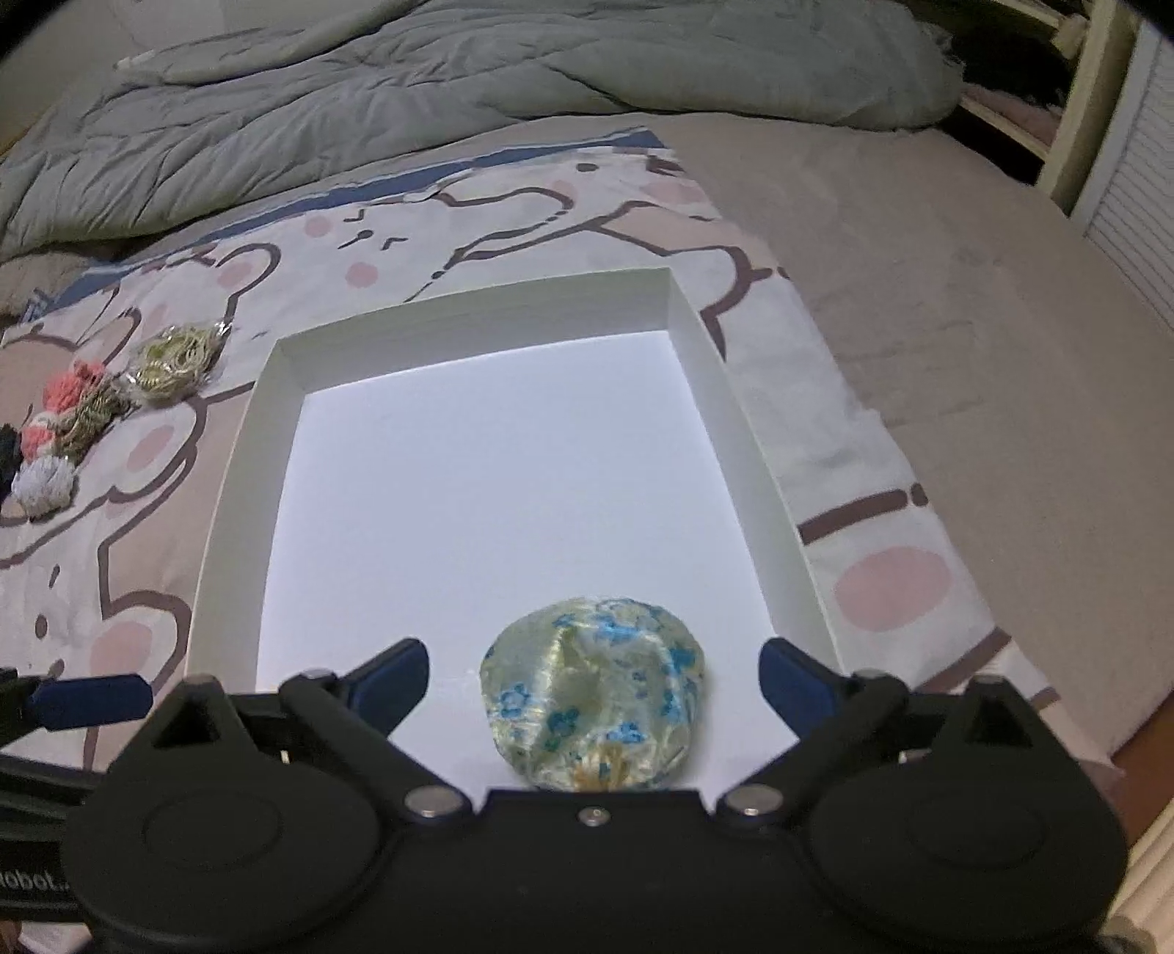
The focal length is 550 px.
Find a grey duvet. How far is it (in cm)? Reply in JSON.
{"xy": [439, 88], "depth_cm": 56.8}
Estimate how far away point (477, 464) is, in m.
0.300
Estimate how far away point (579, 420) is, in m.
0.315
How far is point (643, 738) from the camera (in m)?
0.184
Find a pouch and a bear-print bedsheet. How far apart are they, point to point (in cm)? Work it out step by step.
Pouch: pixel (594, 690), depth ≈ 19.4 cm
Bear-print bedsheet: pixel (843, 439), depth ≈ 28.6 cm
Gap across the image ≈ 17.6 cm
Depth gap = 28.6 − 19.4 = 9.2 cm
Distance = √(gap across the image² + depth gap²) = √(17.6² + 9.2²) = 19.9 cm
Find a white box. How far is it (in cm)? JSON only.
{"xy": [235, 470], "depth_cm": 25.2}
